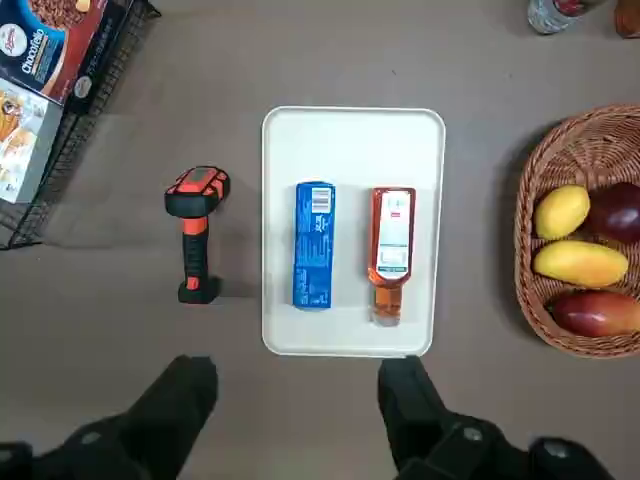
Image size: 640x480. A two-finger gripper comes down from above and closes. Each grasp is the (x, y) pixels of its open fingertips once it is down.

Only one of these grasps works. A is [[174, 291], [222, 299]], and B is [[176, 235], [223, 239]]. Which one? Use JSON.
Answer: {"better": "B", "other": "off_balance"}

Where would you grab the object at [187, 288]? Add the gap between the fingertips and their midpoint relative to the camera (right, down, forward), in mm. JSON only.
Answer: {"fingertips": [[179, 235], [216, 235]], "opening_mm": 52, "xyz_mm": [-175, -12, 541]}

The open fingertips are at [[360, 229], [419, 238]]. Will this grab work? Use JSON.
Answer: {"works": true}

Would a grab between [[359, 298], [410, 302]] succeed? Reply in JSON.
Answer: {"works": false, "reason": "off_balance"}

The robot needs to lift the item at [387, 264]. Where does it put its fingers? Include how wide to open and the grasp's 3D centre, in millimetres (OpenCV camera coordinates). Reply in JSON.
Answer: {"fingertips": [[361, 256], [415, 258]], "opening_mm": 77, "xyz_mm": [95, 19, 560]}

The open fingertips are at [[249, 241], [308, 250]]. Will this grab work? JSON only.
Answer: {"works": false, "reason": "finger_hits_object"}

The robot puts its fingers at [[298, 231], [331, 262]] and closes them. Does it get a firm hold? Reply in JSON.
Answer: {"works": false, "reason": "too_narrow"}

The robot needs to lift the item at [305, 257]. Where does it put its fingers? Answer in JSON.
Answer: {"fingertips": [[289, 242], [340, 244]]}

